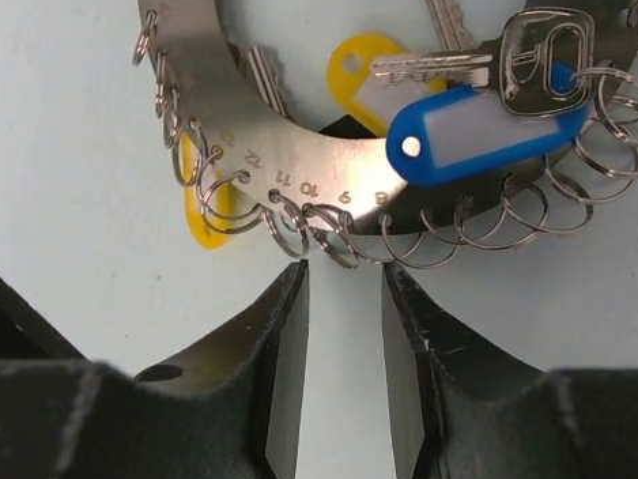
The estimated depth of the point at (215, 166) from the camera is 169 millimetres.
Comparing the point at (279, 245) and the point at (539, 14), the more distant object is the point at (279, 245).
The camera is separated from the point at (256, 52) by 159 millimetres.
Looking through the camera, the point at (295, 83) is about 165 millimetres away.
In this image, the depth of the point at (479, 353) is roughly 84 millimetres.
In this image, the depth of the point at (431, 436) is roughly 58 millimetres.
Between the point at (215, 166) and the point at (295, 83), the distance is 36 millimetres.
